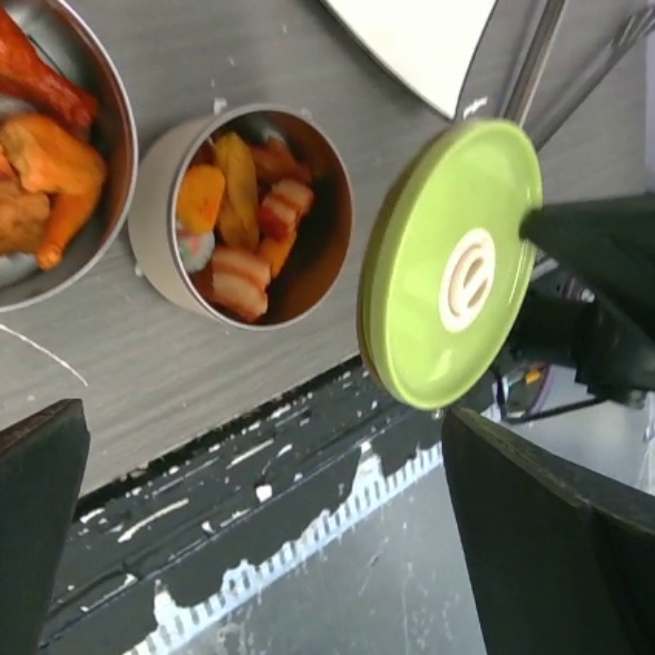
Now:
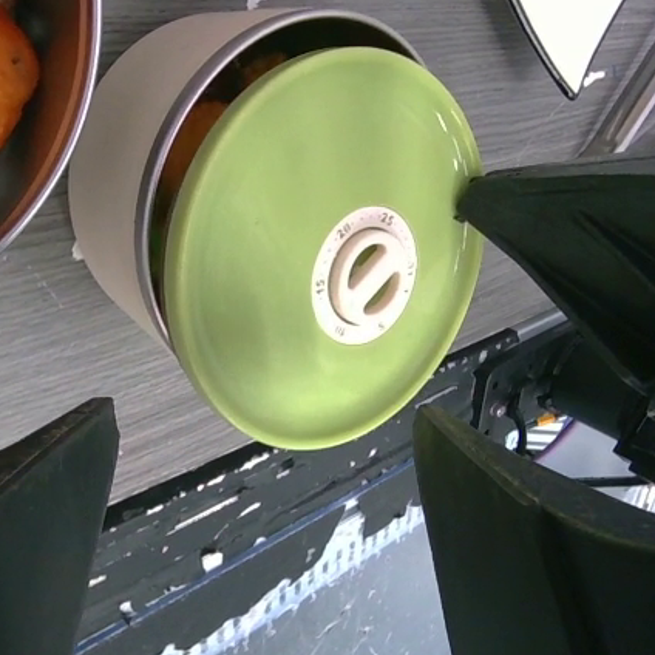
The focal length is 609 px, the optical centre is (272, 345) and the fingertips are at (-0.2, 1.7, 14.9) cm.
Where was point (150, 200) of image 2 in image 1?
[174, 228]
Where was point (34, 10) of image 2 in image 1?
[99, 139]
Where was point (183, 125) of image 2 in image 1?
[183, 181]
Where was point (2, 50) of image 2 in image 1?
[90, 161]
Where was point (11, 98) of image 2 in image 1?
[97, 182]
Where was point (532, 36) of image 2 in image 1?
[413, 90]
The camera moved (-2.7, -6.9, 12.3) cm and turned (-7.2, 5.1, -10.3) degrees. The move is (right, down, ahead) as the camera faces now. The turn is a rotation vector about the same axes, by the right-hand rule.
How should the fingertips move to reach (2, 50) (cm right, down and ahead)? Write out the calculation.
Match in image 1: (90, 161)
Lens distortion: small
Corrected for the turn = (90, 161) rotated by (7.2, -5.1, 10.3) degrees = (65, 29)
Shift in x = 65 - 2 = 63 px
Pixels from centre = 65 - 272 = -207 px
Depth = (focal length * move right - pixels from centre * move ahead) / shift = (609 * (-2.7) - (-207) * 12.3) / 63 = (-1644.3 - (-2546.1)) / 63 = 901.8 / 63 = 14.3 cm
Right of the camera: about -6.5 cm
Down from the camera: about -7.1 cm
From the fingertips = (right, down, depth) - fingertips = (-6.5, -7.1, 14.3) - (-0.2, 1.7, 14.9) = (-6.3, -8.8, -0.6) cm
If I closed now, would that point be between the fingertips? no
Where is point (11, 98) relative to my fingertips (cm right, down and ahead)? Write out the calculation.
Match in image 1: (97, 182)
Lens distortion: small
Corrected for the turn = (97, 182) rotated by (7.2, -5.1, 10.3) degrees = (69, 54)
Shift in x = 69 - 11 = 58 px
Pixels from centre = 69 - 272 = -203 px
Depth = (focal length * move right - pixels from centre * move ahead) / shift = (609 * (-2.7) - (-203) * 12.3) / 58 = (-1644.3 - (-2496.9)) / 58 = 852.6 / 58 = 14.7 cm
Right of the camera = (x - centre x) * depth / focal length = (11 - 272) * 14.7 / 609 = -6.3 cm
Down from the camera = (y - centre y) * depth / focal length = (98 - 345) * 14.7 / 609 = -6.0 cm
From the fingertips = (right, down, depth) - fingertips = (-6.3, -6.0, 14.7) - (-0.2, 1.7, 14.9) = (-6.1, -7.7, -0.2) cm
If I closed now, would that point be between the fingertips? no
